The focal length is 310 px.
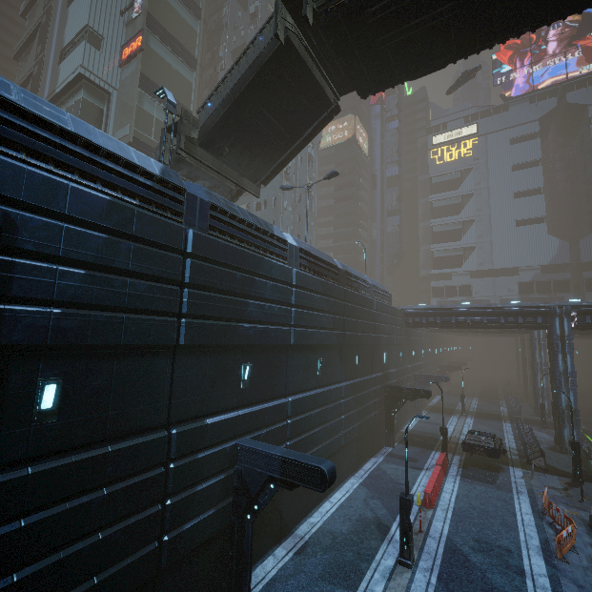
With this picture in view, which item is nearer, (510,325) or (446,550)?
(446,550)

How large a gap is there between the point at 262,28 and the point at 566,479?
3091 cm

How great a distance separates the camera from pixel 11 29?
65.4 metres

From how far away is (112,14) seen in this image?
27404 millimetres

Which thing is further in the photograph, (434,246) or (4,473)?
(434,246)

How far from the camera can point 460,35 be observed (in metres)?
11.6

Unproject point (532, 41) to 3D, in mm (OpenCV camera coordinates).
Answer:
(50040, -53858, 64588)

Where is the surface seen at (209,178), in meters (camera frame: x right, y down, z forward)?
(-4.87, -6.58, 17.18)

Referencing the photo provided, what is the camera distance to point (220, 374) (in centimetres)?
1056

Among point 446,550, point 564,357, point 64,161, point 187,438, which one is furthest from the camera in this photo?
point 564,357

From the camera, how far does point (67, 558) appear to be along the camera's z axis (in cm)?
643

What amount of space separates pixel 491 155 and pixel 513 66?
19810 mm

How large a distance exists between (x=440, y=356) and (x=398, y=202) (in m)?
37.2

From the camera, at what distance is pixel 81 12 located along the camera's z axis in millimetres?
26551

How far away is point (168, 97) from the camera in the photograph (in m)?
12.6

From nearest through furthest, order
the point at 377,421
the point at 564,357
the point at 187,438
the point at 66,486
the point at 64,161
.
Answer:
the point at 66,486 < the point at 64,161 < the point at 187,438 < the point at 377,421 < the point at 564,357

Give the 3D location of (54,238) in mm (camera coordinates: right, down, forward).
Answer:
(-5123, -1214, 6511)

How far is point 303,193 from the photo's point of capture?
145ft

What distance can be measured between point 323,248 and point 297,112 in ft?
168

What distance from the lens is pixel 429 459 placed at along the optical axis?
22.5 metres

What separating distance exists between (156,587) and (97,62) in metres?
35.6

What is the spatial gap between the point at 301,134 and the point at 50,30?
33.9 metres

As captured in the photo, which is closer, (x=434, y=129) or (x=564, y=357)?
(x=564, y=357)
